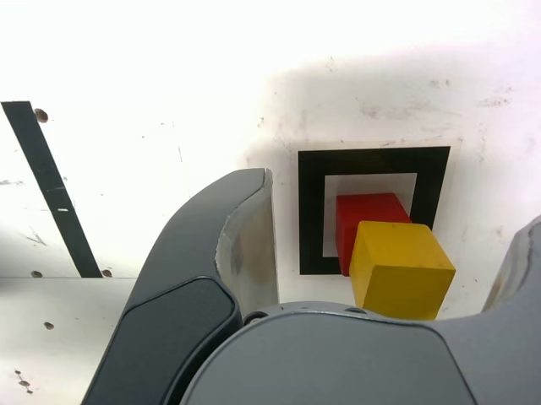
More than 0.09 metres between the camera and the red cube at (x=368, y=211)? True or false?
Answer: true
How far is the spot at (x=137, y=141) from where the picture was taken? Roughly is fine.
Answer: 0.22 metres
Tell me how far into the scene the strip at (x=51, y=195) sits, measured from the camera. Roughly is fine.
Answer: 0.24 metres
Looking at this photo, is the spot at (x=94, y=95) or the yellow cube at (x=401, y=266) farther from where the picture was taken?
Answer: the spot at (x=94, y=95)
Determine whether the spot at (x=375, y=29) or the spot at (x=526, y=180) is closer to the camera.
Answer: the spot at (x=375, y=29)
